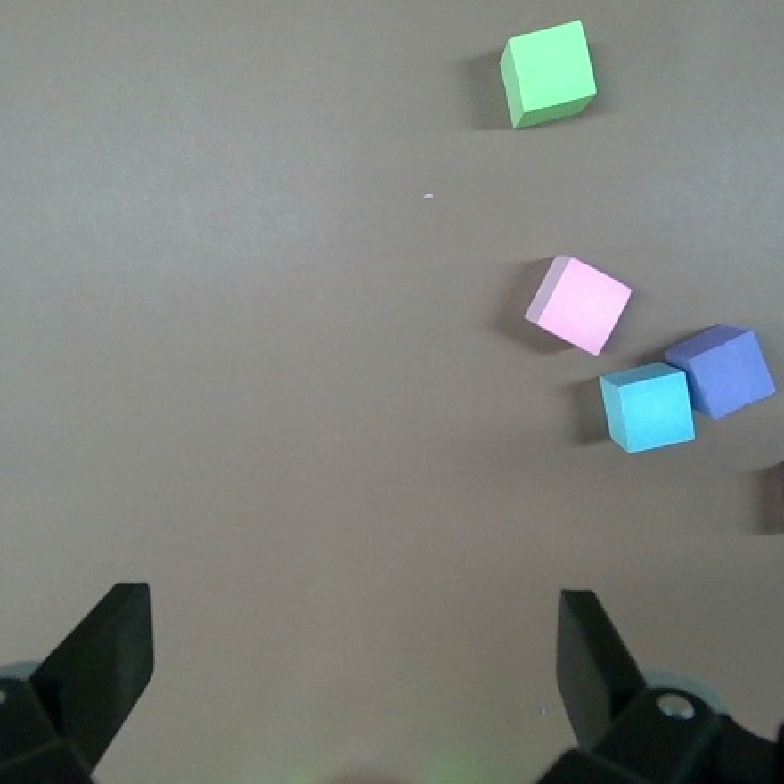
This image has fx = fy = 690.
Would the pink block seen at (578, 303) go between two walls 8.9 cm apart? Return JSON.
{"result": true}
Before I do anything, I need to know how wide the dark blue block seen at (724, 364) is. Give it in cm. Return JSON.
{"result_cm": 6.6}
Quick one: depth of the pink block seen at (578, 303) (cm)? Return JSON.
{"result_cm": 58.2}
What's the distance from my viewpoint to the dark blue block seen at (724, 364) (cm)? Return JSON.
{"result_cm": 59.0}
